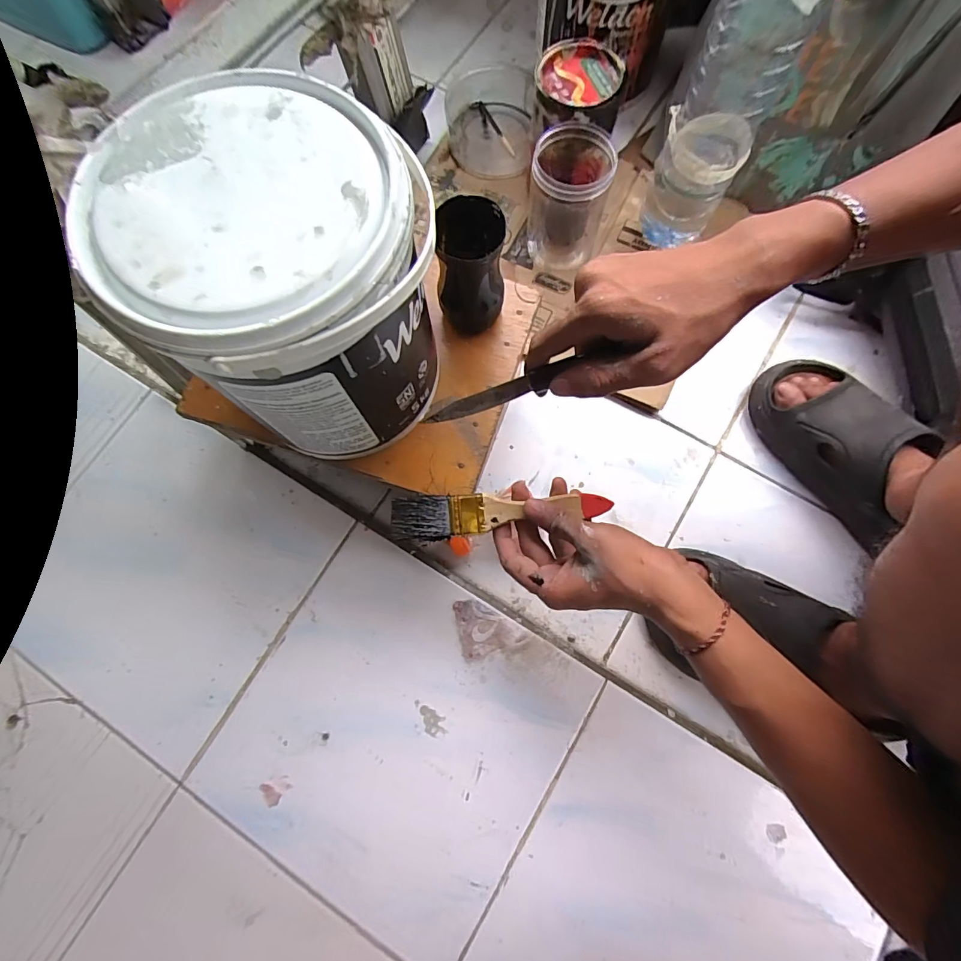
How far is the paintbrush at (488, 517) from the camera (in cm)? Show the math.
Opposite edges: (390, 517), (608, 511)
Actual size across the line of sight: about 16.8 cm
Size in pixels = sqrt((608 - 390)^2 + (517 - 511)^2) = 218 px
Focal length: about 450 px
Distance from the camera = focal length * actual size / size in pixels = 450 * 16.8 / 218 = 34.7 cm
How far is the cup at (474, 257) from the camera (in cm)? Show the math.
Opposite edges: (470, 195), (470, 337)
Actual size across the line of sight: about 12.3 cm
Size in pixels = 337 - 195 = 142 px
Distance from the camera = focal length * actual size / size in pixels = 450 * 12.3 / 142 = 39.0 cm
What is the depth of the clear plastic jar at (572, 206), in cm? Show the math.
Opposite edges: (584, 124), (546, 272)
Actual size across the line of sight: about 18.2 cm
Size in pixels = sqrt((584 - 546)^2 + (272 - 124)^2) = 153 px
Distance from the camera = focal length * actual size / size in pixels = 450 * 18.2 / 153 = 53.5 cm
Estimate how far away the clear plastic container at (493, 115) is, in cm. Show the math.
Opposite edges: (490, 64), (490, 178)
Actual size across the line of sight: about 15.7 cm
Size in pixels = 178 - 64 = 114 px
Distance from the camera = focal length * actual size / size in pixels = 450 * 15.7 / 114 = 62.0 cm
